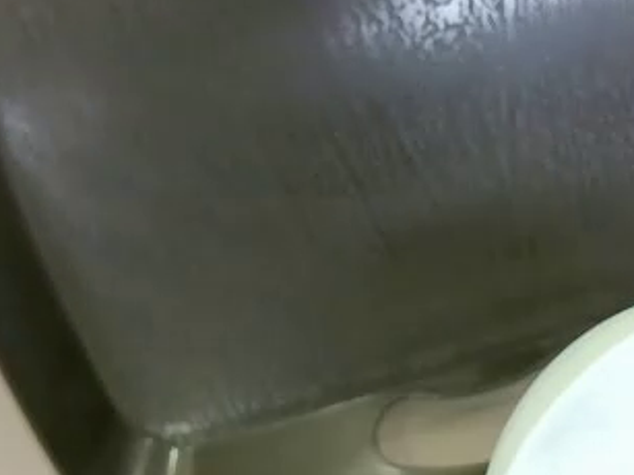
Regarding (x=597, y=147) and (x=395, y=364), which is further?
(x=395, y=364)

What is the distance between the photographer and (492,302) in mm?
234

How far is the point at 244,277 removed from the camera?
23.3 centimetres

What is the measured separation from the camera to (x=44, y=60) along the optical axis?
0.699ft

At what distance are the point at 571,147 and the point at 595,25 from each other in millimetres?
38

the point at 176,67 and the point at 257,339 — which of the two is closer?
the point at 176,67

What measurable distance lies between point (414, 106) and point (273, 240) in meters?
0.058

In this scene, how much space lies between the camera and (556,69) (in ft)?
0.693

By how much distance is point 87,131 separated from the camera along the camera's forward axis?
0.720ft

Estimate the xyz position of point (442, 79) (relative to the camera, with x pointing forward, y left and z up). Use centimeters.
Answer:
(21.3, -3.6, 4.6)

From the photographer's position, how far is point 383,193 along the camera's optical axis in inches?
8.80

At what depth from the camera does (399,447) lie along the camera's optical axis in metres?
0.235

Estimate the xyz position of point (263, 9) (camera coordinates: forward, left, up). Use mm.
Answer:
(208, 17, 65)

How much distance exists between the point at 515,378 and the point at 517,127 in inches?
3.28

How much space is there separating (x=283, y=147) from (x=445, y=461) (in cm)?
10.9

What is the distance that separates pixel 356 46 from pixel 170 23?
54 mm

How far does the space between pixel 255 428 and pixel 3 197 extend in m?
0.113

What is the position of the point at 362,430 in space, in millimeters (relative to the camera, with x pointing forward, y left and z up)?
(240, -14, -63)

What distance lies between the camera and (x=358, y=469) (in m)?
0.230

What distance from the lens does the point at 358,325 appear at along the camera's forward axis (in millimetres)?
237
